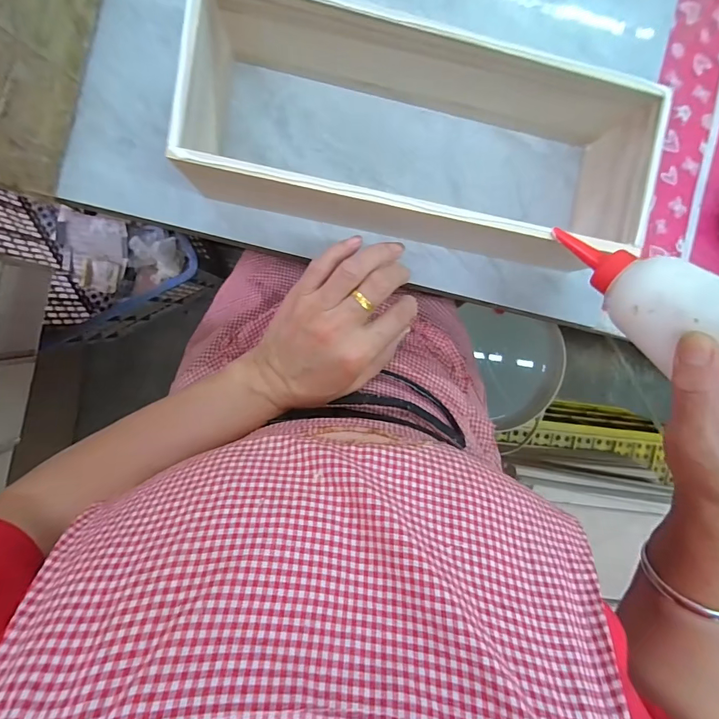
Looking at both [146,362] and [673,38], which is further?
[146,362]

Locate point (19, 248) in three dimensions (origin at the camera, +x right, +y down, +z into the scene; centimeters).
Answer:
(-71.5, -23.7, 85.3)

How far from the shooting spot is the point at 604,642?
17.5 cm

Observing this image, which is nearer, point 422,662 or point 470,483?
point 422,662

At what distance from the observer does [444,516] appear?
0.195 meters

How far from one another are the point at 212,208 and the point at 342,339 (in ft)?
0.595

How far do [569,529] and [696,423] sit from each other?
8.9 cm

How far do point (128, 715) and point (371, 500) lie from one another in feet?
0.346

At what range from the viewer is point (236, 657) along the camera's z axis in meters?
0.147

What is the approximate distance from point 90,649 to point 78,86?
1.261ft

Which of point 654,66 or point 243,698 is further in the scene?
point 654,66

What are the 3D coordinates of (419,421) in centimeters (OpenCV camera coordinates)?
(5.3, 5.3, 35.2)

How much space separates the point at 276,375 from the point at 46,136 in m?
0.256

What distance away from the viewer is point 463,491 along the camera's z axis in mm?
204

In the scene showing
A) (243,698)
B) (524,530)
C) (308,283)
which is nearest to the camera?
(243,698)

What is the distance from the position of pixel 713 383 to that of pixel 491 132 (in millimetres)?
282

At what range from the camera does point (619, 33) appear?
0.354 metres

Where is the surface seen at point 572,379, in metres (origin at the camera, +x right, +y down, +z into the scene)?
(0.665, 0.060, 1.230)

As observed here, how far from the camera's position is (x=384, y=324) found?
286 mm

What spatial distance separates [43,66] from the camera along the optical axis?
0.284 m

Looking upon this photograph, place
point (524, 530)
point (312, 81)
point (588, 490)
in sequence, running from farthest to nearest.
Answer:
1. point (588, 490)
2. point (312, 81)
3. point (524, 530)

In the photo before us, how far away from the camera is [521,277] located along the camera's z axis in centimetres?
37.3

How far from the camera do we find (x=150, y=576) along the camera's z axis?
0.520 feet
